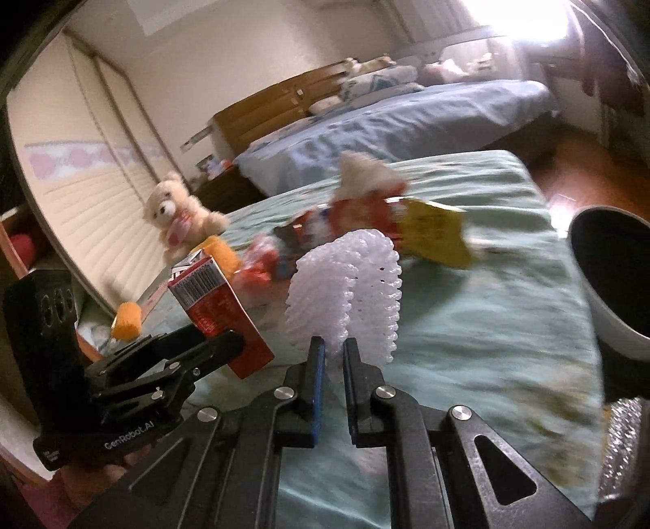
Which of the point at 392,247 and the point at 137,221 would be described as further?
the point at 137,221

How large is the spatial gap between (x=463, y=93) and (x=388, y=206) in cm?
95.4

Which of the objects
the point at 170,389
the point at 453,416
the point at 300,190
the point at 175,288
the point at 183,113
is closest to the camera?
the point at 453,416

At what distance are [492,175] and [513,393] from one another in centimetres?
27.5

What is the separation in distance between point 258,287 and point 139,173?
5.058ft

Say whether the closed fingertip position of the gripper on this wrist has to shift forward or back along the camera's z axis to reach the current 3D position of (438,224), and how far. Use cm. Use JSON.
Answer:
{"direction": "forward", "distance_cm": 4.4}

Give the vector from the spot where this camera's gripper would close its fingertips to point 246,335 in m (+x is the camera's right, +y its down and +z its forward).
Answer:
(-0.056, 0.000, 0.026)

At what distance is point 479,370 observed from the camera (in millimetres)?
126

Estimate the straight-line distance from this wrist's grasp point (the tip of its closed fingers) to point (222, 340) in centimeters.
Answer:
6.9

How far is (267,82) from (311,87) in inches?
19.16

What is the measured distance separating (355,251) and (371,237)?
0.043 feet

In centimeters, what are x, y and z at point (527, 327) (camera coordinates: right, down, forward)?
(13.1, 3.2, 12.7)

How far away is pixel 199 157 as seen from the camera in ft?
6.84

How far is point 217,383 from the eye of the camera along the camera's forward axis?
0.683 ft

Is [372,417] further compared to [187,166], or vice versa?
[187,166]

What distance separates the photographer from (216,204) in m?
2.09

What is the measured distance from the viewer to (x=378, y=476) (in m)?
0.11

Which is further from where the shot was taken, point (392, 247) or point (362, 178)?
point (362, 178)

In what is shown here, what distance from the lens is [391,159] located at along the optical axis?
0.61m

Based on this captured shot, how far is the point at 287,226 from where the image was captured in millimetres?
278

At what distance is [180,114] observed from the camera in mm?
1797

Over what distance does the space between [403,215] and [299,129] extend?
7.393 ft

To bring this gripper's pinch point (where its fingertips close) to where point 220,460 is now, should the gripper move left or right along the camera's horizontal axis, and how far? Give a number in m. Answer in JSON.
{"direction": "left", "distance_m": 0.033}

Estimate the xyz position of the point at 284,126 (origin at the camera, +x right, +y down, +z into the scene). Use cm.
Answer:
(-46.7, -155.0, 218.0)

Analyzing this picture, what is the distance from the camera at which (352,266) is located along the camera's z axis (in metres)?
0.12

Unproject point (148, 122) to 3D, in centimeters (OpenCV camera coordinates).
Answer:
(-184.9, -160.3, 166.5)

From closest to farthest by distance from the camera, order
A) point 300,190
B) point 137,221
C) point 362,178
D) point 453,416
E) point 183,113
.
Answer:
point 453,416
point 362,178
point 300,190
point 137,221
point 183,113
